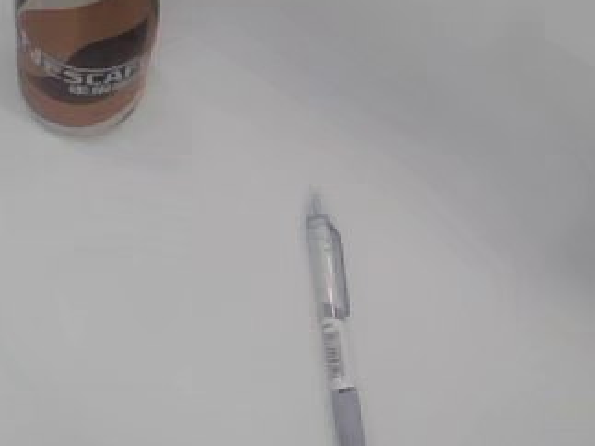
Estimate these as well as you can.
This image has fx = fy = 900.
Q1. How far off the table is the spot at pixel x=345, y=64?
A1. ~0.0 inches

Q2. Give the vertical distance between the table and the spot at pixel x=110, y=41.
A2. ~3.3 inches

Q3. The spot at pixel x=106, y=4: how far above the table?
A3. ~4.0 inches

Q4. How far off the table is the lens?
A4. ~15.6 inches

